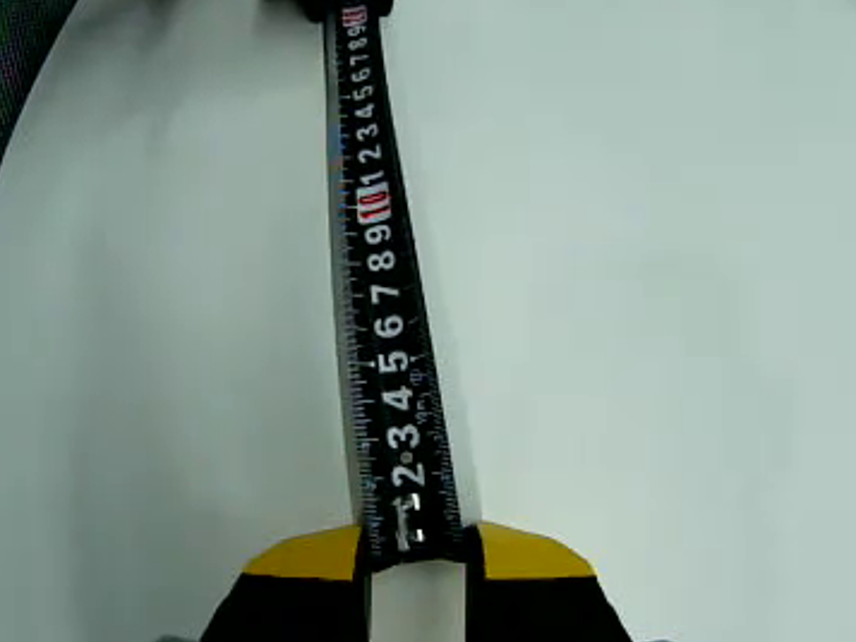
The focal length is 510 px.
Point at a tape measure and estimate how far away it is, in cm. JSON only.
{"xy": [392, 391], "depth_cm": 12.2}
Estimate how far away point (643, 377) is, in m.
0.140
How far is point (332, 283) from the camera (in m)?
0.150
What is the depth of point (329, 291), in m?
0.151
